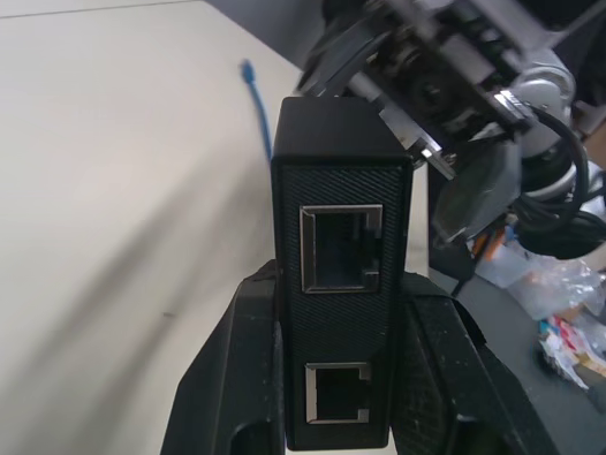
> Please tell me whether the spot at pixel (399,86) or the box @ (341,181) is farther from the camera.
spot at pixel (399,86)
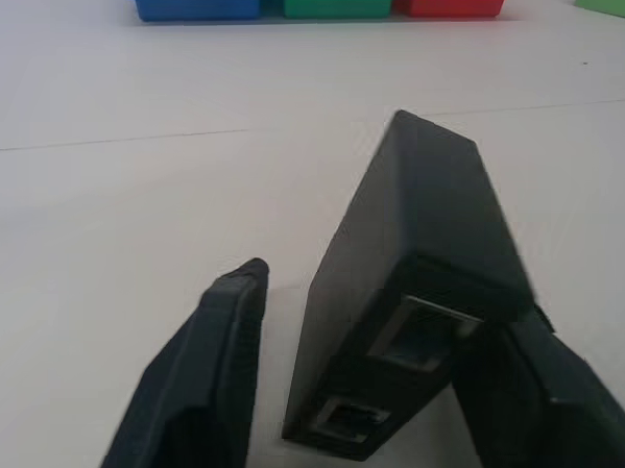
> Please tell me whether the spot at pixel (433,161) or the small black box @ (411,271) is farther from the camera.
spot at pixel (433,161)
